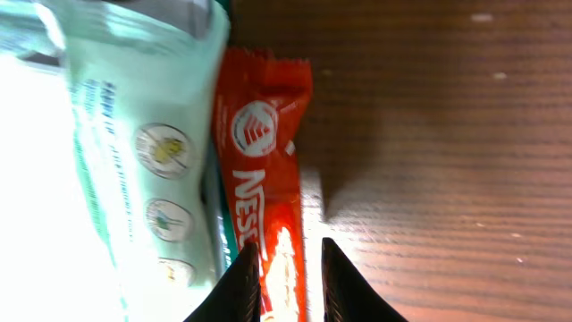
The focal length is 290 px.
Q1. Would a rightward swipe starting at the pale green wipes packet seen at column 141, row 70, as seen by the camera, head toward the red packet seen at column 264, row 83?
A1. Yes

Q2. Suppose the pale green wipes packet seen at column 141, row 70 is rotated so it points at the red packet seen at column 264, row 83. Does it then point left or right in the camera's view?
A2. Right

